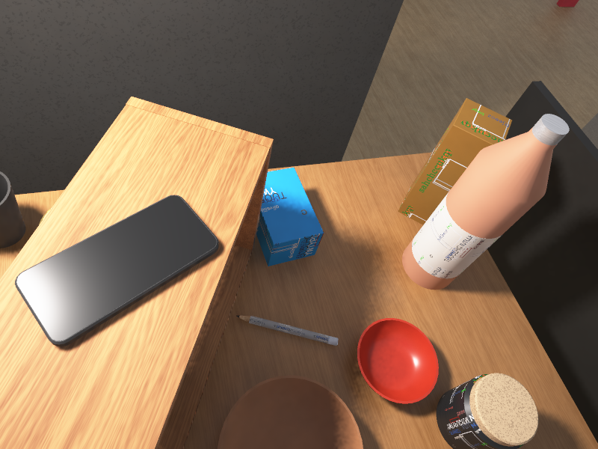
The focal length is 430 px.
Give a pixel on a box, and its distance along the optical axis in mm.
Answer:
(287, 219), 618 mm

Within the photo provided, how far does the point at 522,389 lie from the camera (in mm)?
504

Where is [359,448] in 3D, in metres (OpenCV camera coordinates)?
(0.068, 0.252, 0.484)

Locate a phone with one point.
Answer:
(114, 269)

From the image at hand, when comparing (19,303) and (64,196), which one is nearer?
(19,303)

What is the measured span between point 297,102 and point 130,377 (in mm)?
849

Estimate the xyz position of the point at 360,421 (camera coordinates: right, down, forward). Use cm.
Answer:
(7.9, 25.1, 54.8)

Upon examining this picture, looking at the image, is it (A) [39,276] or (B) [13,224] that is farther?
(B) [13,224]

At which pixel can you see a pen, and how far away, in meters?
(290, 329), 0.587 meters

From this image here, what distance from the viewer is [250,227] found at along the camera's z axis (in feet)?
1.941

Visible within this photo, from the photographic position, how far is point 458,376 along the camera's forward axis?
60.4 centimetres

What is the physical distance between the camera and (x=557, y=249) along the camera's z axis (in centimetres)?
76.6

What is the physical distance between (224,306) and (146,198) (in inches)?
9.24

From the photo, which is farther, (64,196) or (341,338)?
(341,338)

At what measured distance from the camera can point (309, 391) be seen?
52.2 cm

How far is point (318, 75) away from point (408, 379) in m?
0.697

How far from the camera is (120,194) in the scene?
15.54 inches

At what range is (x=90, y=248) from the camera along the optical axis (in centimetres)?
35.2

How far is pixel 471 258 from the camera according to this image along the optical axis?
1.947 feet

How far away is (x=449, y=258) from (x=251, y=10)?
585 mm
